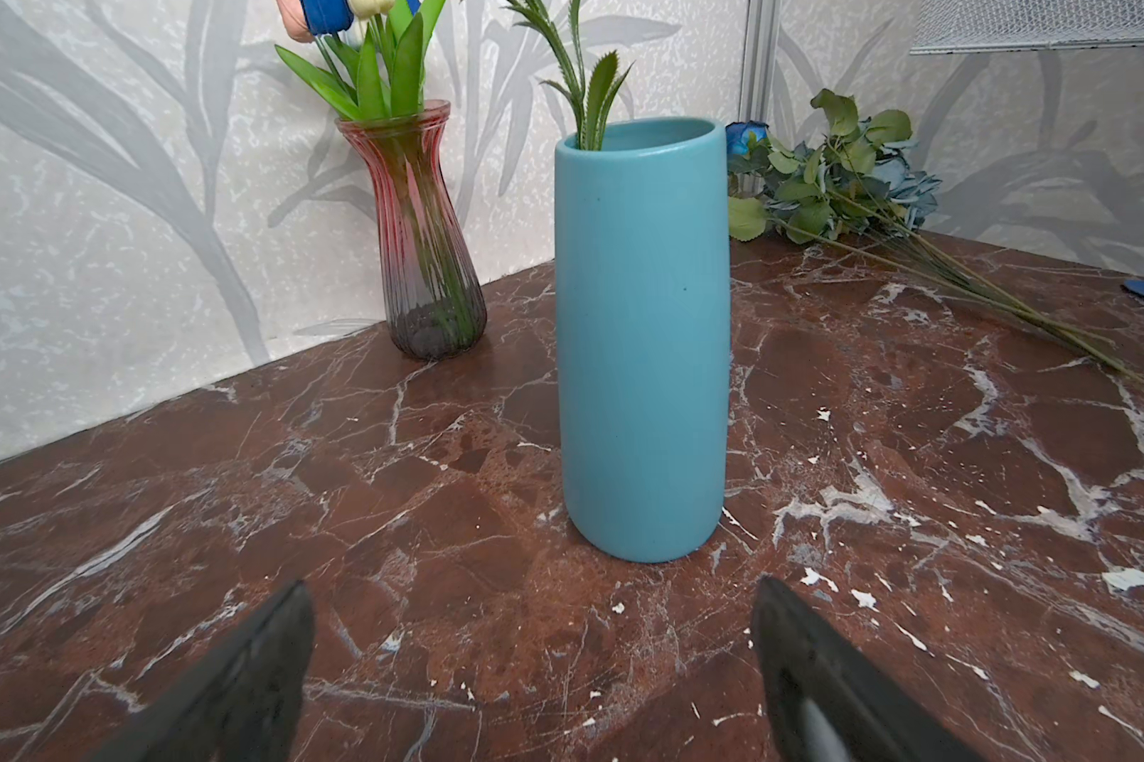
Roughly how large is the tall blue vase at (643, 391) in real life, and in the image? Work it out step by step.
Physical span ≈ 22.3 cm
Opposite edges: (641, 119), (645, 562)
Span in pixels = √((645 - 641)² + (562 - 119)²) = 443 px
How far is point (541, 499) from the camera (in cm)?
32.9
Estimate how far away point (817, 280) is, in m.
0.541
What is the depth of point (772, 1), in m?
0.735
